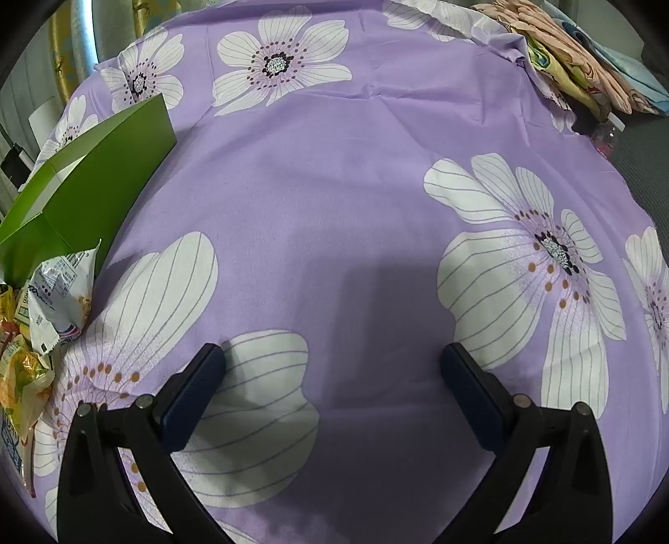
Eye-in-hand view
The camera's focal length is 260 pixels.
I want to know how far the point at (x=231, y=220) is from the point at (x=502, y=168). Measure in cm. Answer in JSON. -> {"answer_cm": 24.7}
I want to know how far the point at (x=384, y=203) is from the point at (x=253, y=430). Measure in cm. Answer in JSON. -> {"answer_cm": 14.2}
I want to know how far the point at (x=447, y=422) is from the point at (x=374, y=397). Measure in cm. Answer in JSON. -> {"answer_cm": 3.4}
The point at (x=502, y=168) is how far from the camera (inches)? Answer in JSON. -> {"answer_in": 7.9}
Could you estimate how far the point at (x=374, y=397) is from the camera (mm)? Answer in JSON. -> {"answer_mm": 94}
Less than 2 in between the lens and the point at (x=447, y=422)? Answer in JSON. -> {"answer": false}
